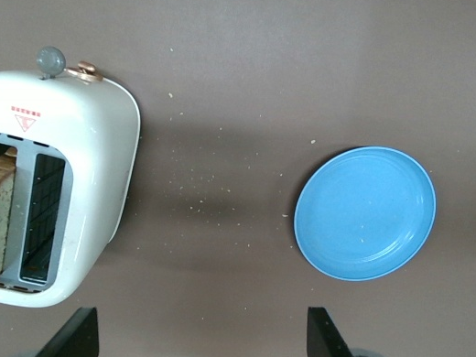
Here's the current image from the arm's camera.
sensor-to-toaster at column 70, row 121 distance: 30 cm
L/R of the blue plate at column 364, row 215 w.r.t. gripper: right
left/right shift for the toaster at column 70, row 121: 12 cm to the left
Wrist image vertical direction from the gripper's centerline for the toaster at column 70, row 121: up
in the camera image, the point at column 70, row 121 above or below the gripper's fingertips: above
